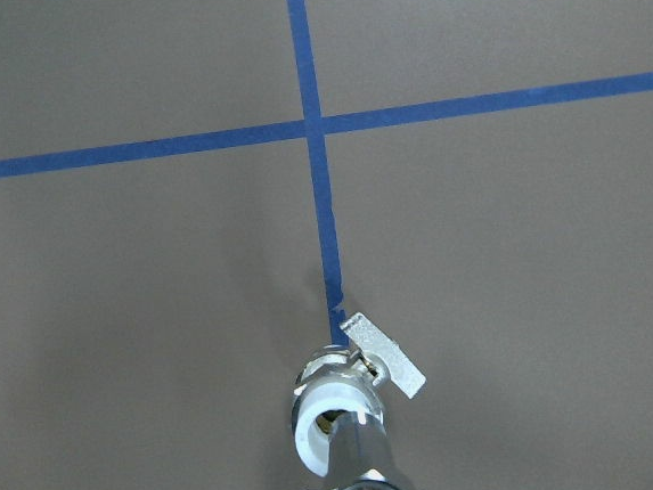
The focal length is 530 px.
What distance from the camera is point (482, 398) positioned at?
30.3 cm

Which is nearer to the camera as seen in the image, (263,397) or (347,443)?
(347,443)

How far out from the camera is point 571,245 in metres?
0.298

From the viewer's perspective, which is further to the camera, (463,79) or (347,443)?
(463,79)

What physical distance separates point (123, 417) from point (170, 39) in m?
0.221

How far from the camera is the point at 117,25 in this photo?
299 mm

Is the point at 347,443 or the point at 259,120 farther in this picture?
the point at 259,120

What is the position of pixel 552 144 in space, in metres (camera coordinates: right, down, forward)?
(0.127, -0.057, 0.296)

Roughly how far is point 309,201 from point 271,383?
107 mm

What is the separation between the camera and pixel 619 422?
0.989 feet

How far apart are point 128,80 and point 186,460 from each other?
0.734ft

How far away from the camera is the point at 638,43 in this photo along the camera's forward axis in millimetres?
293

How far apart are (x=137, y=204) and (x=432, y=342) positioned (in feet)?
0.615

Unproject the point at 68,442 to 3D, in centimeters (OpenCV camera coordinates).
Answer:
(-15.2, 11.7, 30.9)

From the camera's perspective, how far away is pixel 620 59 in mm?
294

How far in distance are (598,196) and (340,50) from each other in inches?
6.58

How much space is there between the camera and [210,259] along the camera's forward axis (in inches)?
11.92

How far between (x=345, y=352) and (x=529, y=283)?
114 mm

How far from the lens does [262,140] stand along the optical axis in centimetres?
30.0

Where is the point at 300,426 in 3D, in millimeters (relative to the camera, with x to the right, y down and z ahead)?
(-10, 72, 208)

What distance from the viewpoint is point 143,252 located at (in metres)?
0.303
